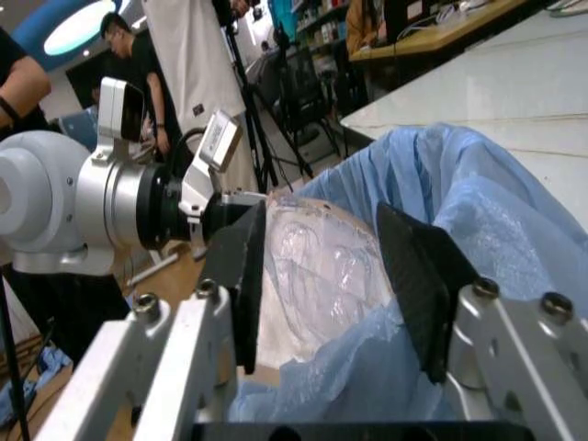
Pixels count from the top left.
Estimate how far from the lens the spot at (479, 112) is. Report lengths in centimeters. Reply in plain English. The distance between the lens and the spot at (479, 112) is 49.8 centimeters.
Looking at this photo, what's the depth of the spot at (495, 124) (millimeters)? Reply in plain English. The range from the camera to the spot at (495, 124) is 445 millimeters.
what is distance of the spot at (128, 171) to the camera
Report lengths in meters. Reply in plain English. From the lens, the spot at (128, 171) is about 0.320 meters away.
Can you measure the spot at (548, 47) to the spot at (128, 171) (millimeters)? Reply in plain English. The straight-line distance between the spot at (548, 47) and the spot at (128, 171) is 777 millimeters.
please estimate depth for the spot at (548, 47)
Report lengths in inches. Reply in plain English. The camera sees the spot at (548, 47) at a depth of 23.3 inches.
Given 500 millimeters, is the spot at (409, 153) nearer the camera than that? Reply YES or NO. YES
